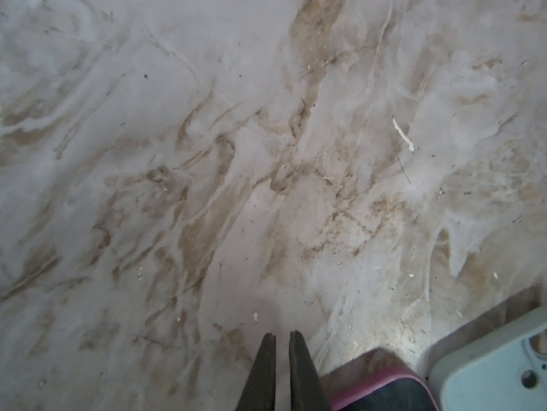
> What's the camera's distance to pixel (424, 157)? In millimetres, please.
114 mm.
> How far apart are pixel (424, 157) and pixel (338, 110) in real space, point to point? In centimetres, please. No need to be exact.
5 cm.
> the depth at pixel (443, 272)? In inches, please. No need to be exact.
4 in.
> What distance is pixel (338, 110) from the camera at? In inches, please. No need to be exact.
5 in.
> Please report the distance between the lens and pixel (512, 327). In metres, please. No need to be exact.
0.10 m.
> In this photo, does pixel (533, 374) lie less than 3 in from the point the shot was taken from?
No.
